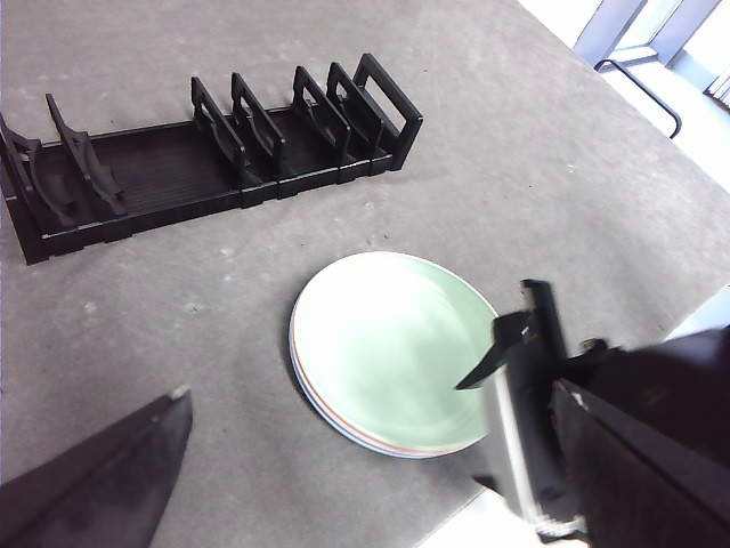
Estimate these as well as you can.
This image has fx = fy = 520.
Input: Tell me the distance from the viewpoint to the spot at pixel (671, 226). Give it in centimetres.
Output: About 74.7 centimetres
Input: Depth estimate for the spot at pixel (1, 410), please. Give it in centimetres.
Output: About 36.1 centimetres
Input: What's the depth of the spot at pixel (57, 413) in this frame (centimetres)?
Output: About 37.1 centimetres
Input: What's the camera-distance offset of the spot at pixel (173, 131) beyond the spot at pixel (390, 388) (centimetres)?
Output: About 7.8 centimetres
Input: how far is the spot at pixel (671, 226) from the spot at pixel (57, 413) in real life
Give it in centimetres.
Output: About 77.1 centimetres
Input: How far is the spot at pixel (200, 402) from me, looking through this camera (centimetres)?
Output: About 40.6 centimetres
